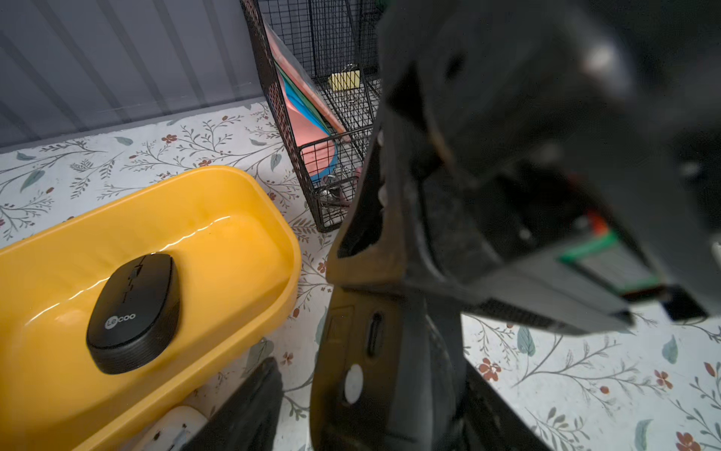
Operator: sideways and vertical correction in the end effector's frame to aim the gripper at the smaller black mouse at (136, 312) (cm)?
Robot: 17.8 to the left, 6.1 down
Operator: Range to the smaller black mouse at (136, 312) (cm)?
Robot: 20.1
